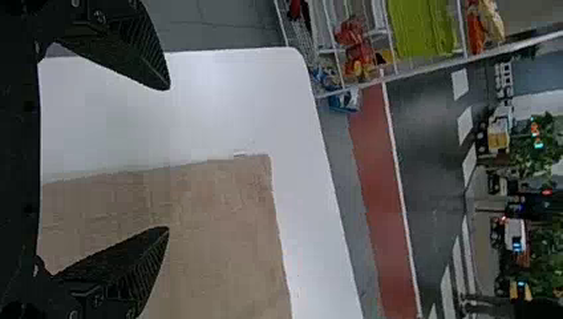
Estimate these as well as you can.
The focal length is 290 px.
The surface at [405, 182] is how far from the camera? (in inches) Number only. 128.1
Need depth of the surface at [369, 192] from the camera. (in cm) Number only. 252.0
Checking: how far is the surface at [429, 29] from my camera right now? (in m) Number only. 1.203
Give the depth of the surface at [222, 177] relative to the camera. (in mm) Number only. 356
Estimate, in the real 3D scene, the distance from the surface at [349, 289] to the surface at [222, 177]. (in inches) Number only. 14.9
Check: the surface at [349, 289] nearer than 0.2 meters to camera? no
